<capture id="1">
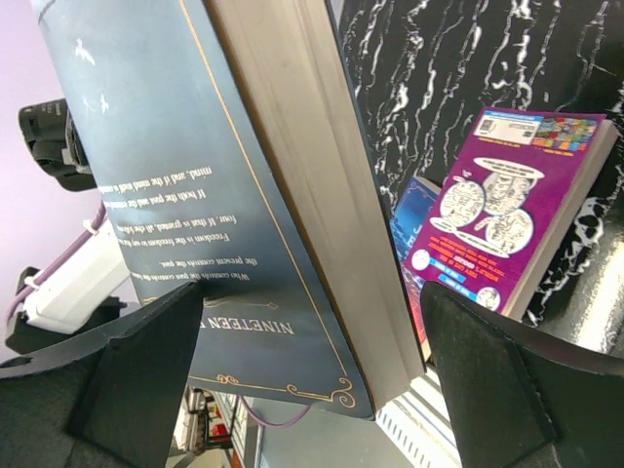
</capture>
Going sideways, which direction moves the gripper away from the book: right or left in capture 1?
left
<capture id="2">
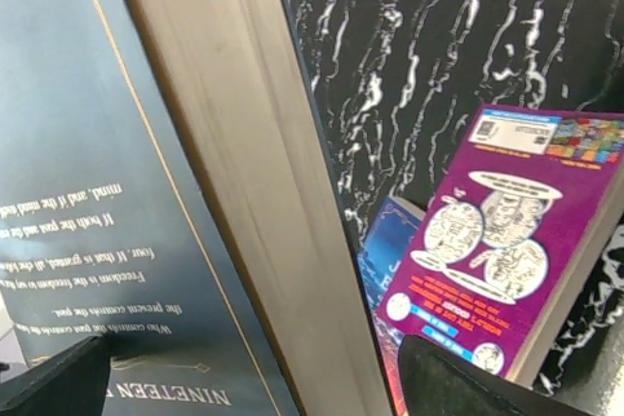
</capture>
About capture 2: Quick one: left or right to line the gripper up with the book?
right
